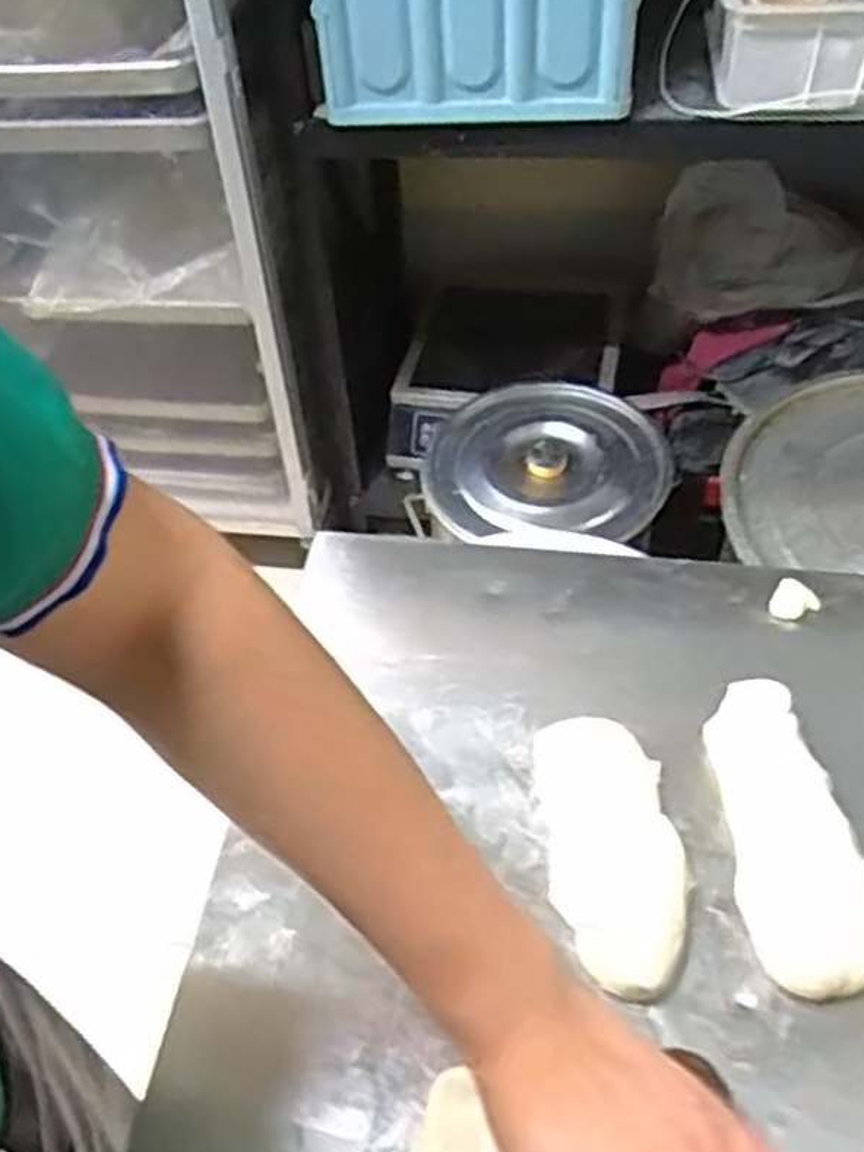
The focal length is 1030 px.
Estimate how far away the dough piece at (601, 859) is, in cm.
52.1
